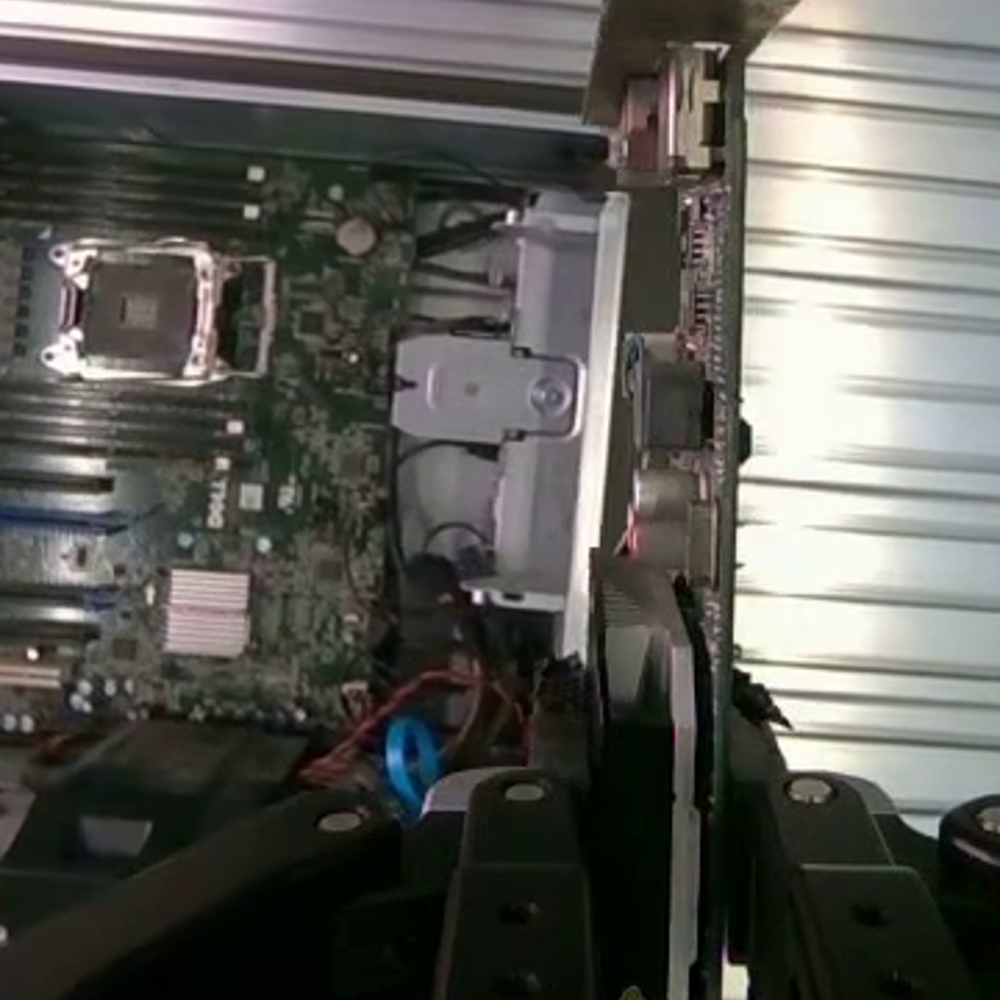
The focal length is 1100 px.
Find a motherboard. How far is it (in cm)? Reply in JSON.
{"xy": [70, 429], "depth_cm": 58.8}
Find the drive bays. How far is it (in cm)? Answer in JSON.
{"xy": [506, 409], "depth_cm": 51.8}
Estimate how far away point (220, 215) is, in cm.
59.2
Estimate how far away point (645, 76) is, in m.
0.146
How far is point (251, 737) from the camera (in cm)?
55.8
